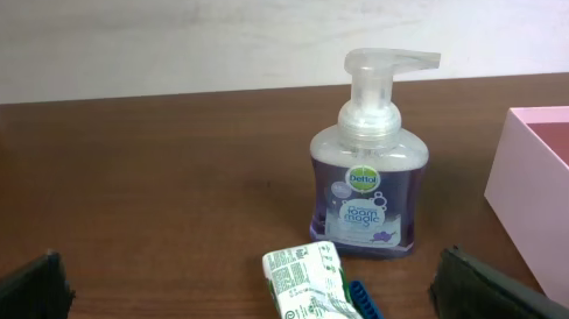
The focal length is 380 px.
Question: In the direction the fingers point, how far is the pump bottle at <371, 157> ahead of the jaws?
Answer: Around 0.153 metres forward.

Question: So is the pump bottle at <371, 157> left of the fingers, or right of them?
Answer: Right!

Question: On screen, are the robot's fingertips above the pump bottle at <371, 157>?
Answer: No.

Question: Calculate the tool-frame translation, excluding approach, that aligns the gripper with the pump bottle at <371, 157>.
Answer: It's 0.079 metres right and 0.053 metres down in the gripper's frame.

